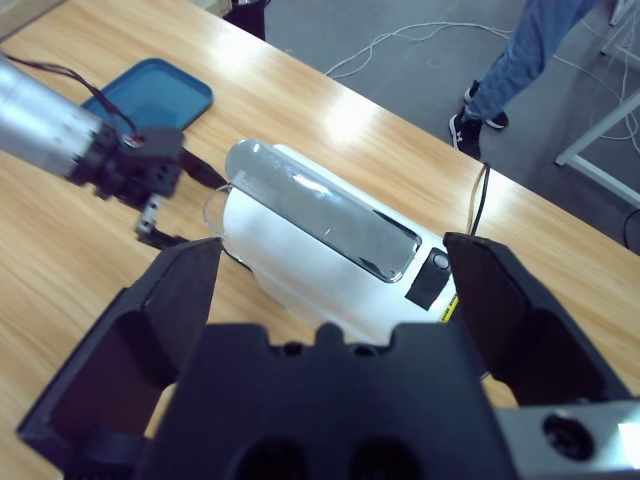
Of the point at (556, 232) and the point at (523, 148), the one sitting further away is the point at (523, 148).
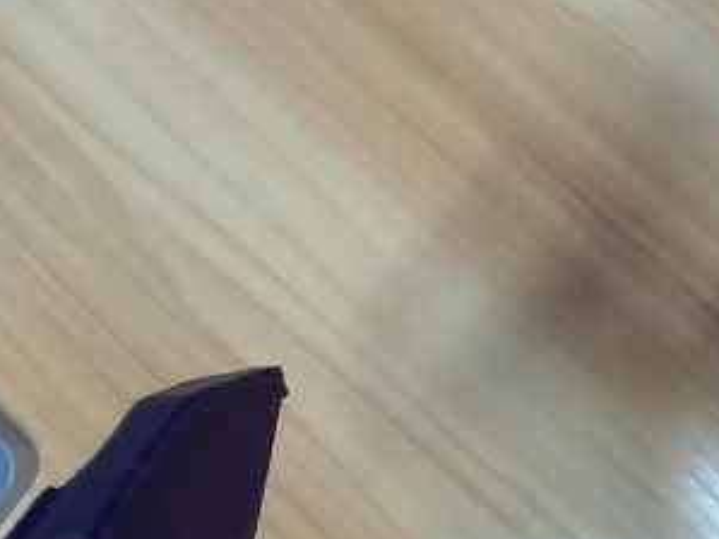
Of the point at (87, 140) and the point at (513, 532), the one sitting further away is the point at (87, 140).
